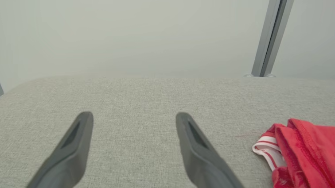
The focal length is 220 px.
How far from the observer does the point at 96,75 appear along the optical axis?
45.2cm

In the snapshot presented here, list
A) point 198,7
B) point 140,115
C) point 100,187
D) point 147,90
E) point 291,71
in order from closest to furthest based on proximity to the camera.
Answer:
point 100,187 → point 140,115 → point 147,90 → point 198,7 → point 291,71

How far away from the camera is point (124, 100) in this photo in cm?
35.0

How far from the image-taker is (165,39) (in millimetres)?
715

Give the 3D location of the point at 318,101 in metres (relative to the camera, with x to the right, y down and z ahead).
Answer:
(0.228, 0.012, 0.353)

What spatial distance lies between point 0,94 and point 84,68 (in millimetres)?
445

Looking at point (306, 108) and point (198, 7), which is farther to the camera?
point (198, 7)

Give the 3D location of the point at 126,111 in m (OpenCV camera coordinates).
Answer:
(-0.061, 0.025, 0.319)

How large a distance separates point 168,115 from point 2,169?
21.4 centimetres

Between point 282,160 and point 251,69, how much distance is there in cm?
57.4

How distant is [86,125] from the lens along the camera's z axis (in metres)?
0.085

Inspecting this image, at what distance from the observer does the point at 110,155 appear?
0.238 m

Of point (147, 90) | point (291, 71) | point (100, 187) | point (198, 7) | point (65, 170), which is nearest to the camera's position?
point (65, 170)

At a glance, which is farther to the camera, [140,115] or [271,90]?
[271,90]

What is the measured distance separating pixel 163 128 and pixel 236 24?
1.716ft

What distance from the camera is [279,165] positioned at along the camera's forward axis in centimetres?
22.8

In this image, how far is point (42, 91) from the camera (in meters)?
0.388

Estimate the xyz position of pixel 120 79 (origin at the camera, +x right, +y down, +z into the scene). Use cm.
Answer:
(-9.5, -3.0, 43.4)

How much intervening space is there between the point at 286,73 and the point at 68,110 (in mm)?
721

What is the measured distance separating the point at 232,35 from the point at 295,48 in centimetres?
20.7

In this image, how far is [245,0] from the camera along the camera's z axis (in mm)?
657

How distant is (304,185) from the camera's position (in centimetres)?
18.3
